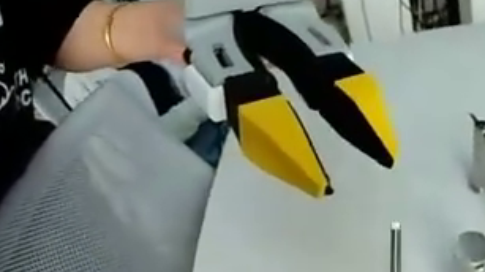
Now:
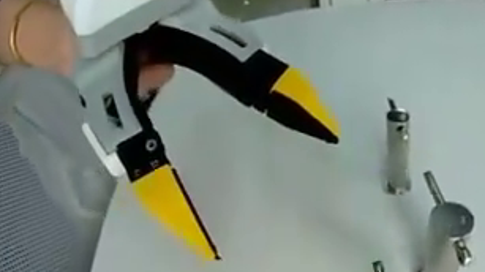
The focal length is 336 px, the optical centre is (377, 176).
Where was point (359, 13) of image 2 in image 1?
[409, 45]
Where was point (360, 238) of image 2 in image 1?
[457, 230]
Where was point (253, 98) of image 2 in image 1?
moved
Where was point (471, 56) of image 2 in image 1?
out of view
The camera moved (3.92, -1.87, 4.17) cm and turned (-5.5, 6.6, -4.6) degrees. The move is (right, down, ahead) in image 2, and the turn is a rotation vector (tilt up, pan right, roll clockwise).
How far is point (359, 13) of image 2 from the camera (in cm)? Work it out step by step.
Same point in image 1: (409, 45)
Lens distortion: too large to triangulate
Estimated depth ≈ 45.8 cm
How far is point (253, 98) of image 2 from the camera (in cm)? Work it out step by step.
Same point in image 1: it moved, so can't triangulate
Estimated depth ≈ 17.2 cm
